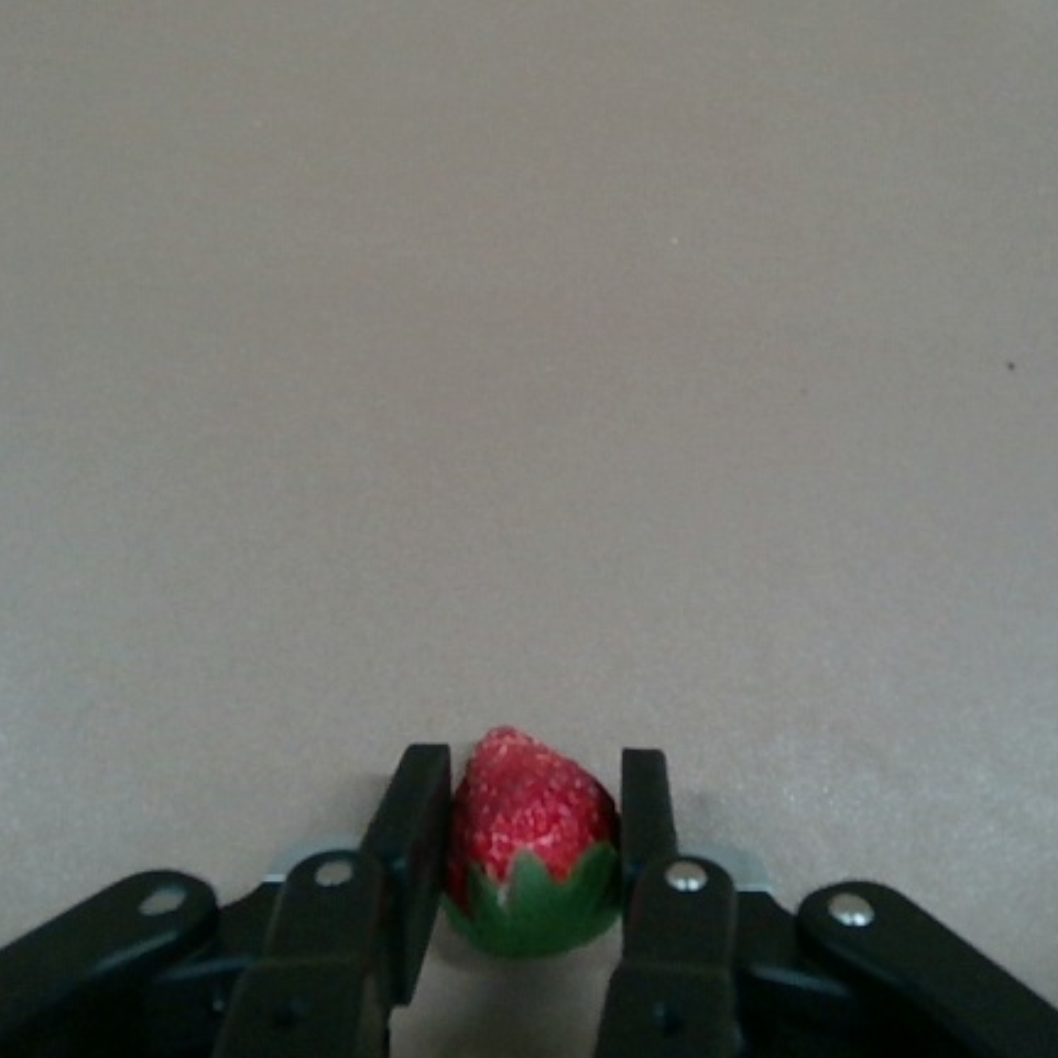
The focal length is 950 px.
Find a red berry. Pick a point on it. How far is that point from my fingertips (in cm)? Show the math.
Where the fingertips would meet: at (533, 839), depth ≈ 16.4 cm
Red berry: at (532, 841), depth ≈ 13.8 cm
Ahead = object depth − fingertip depth = 13.8 − 16.4 = -2.6 cm
Right of the fingertips ≈ 0.1 cm
Down from the fingertips ≈ -1.0 cm
Straight-line distance = √(ahead² + right² + down²) = √((-2.6)² + 0.1² + (-1.0)²) = 2.8 cm
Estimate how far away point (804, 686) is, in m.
0.184
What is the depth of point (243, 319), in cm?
20.6
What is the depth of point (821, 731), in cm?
18.1
